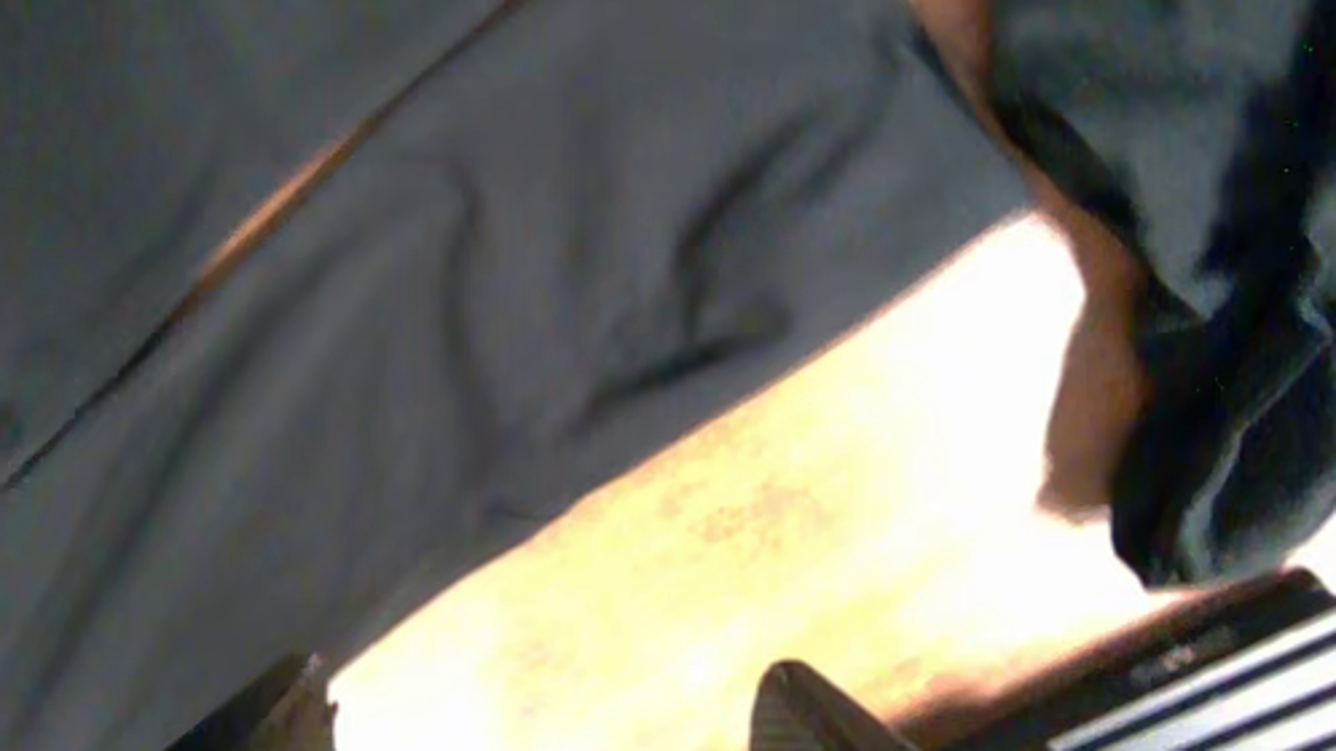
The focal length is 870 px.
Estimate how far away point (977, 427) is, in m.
0.282
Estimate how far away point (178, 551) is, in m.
0.350
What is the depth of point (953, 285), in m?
0.265
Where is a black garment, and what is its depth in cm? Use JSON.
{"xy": [682, 170], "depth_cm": 26.3}
